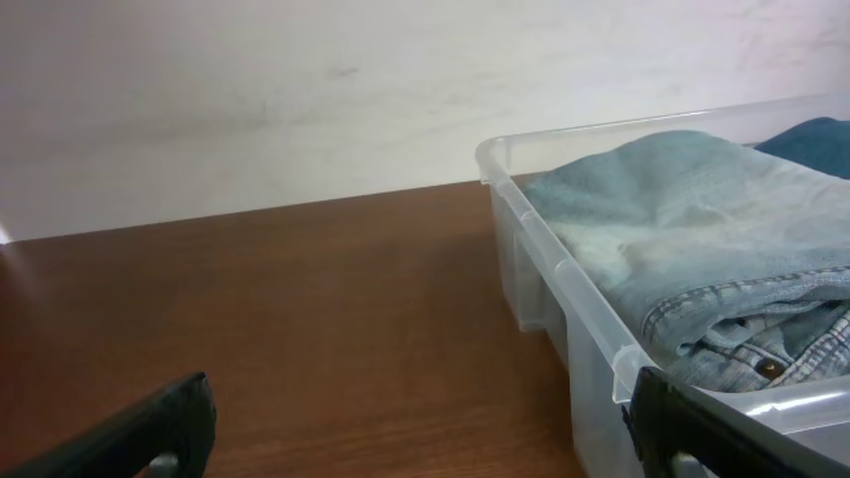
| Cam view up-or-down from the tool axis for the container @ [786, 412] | Down |
